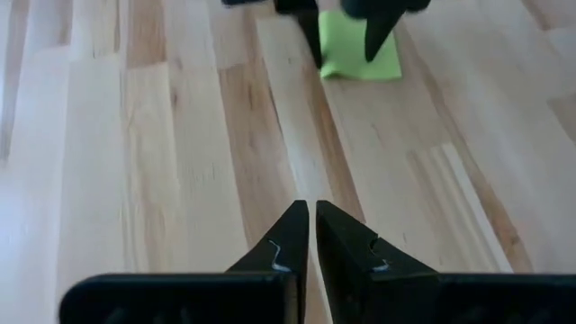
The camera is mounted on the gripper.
> The point at (247, 137) is how far from the camera?
Options: 0.239 m | 0.110 m | 0.050 m
0.239 m
> i need the depth for the point at (546, 68)
Options: 0.119 m | 0.260 m
0.260 m
> If you measured from the camera, would the point at (517, 207) or the point at (349, 306) be closer?
Options: the point at (349, 306) | the point at (517, 207)
the point at (349, 306)
> In the actual world, the point at (349, 306) is how far from the point at (400, 240)?
Options: 0.327 m | 0.155 m
0.155 m
> Does the camera see the point at (433, 210) from a shorter distance than the point at (79, 116)?
Options: Yes | No
Yes
> Give me the range from the camera to the point at (400, 240).
Options: 0.620 m | 0.208 m | 0.359 m
0.208 m
